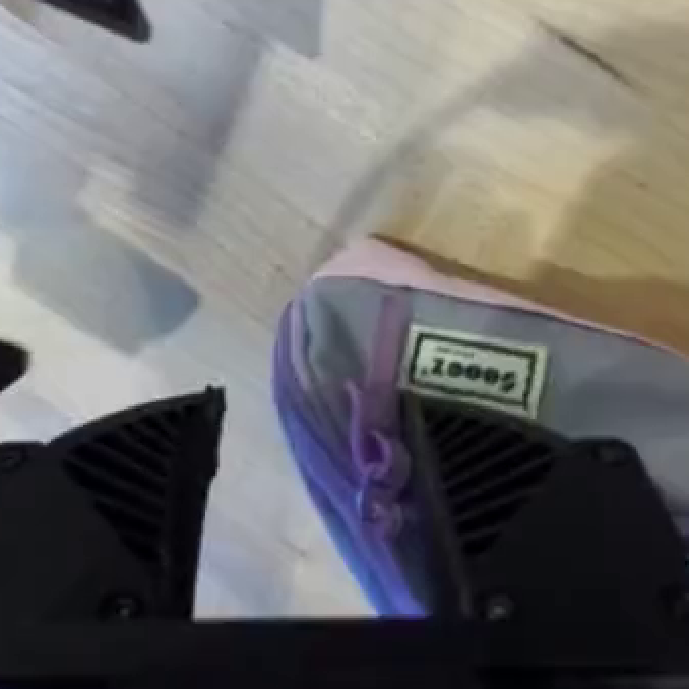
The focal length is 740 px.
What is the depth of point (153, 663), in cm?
9.6
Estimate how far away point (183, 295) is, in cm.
29.0
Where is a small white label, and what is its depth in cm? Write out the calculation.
Location: (476, 370)
Endpoints: (405, 359), (545, 384)
Span in the image = √((545 − 405)² + (384 − 359)²) = 142 px
True span ≈ 4.3 cm
Depth = focal length × true span ÷ span in the image = 740 × 4.3 ÷ 142 = 22.4 cm
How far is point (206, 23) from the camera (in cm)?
25.7
